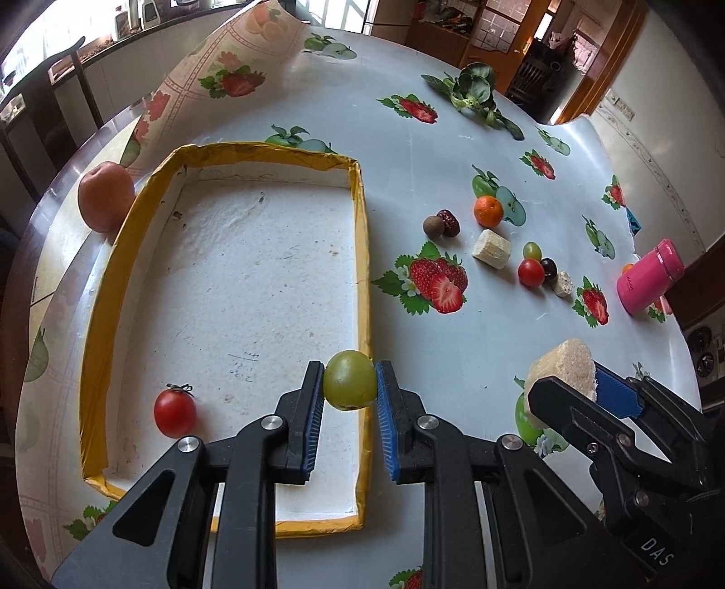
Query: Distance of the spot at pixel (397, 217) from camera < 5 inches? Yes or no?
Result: no
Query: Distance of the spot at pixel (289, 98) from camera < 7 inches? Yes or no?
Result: no
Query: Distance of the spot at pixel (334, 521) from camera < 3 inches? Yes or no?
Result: no
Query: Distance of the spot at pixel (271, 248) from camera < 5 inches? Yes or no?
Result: no
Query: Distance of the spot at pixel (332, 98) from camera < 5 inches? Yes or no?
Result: no
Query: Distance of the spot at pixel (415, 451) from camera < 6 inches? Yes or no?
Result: yes
